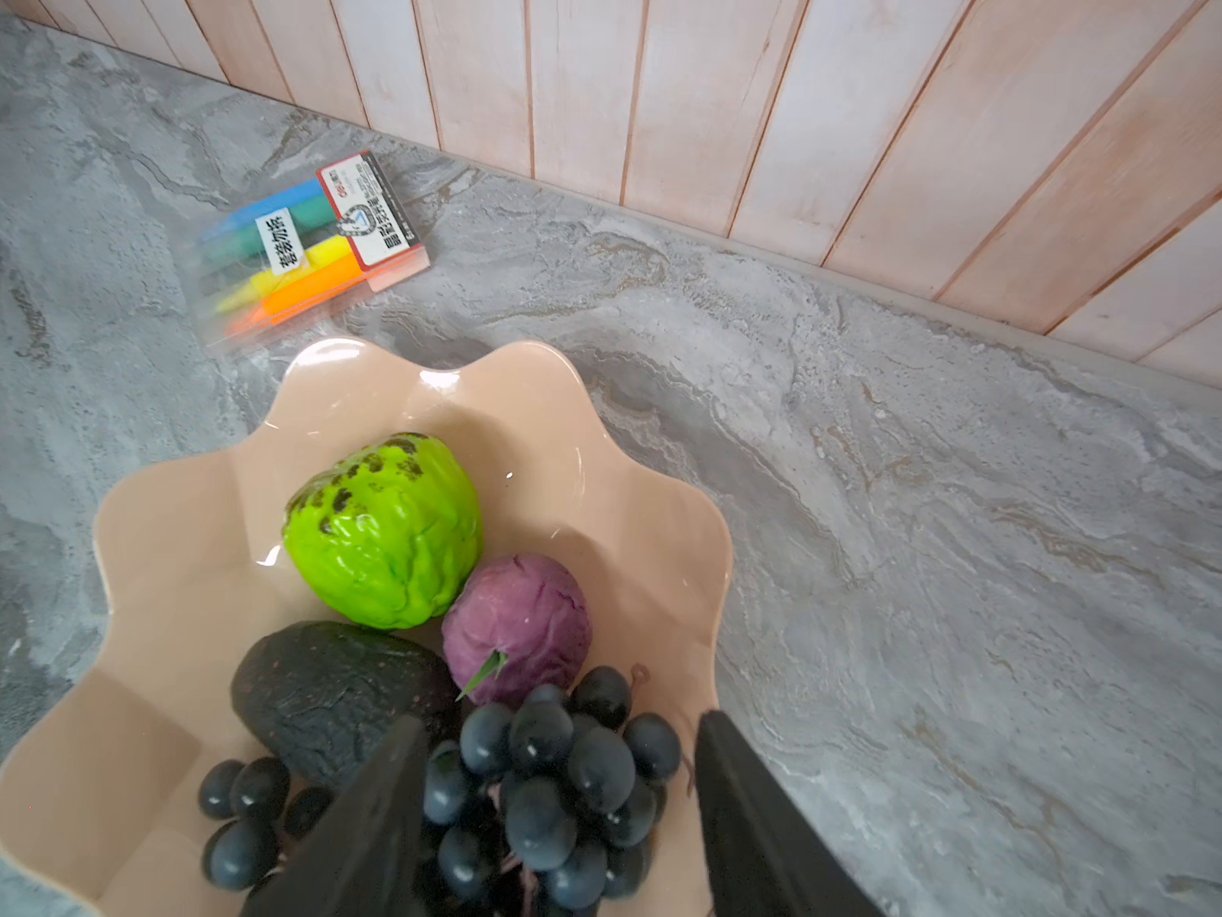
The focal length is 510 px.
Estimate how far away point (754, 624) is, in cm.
24.0
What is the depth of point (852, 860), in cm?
20.6
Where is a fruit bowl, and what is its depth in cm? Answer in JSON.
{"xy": [99, 826], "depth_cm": 17.4}
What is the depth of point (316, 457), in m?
0.236
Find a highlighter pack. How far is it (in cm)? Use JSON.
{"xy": [324, 243], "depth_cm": 31.0}
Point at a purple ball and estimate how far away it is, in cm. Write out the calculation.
Position in the image: (517, 613)
Endpoints: (443, 649), (587, 613)
Apparent size = sqrt((587 - 443)**2 + (649 - 613)**2) = 148 px
Physical size ~ 5.5 cm
Depth = focal length * physical size / apparent size = 510 * 5.5 / 148 = 19.0 cm
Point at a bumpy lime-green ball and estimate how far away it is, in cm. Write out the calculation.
Position in the image: (385, 529)
Endpoints: (346, 459), (434, 616)
Apparent size = sqrt((434 - 346)**2 + (616 - 459)**2) = 180 px
Physical size ~ 6.5 cm
Depth = focal length * physical size / apparent size = 510 * 6.5 / 180 = 18.4 cm
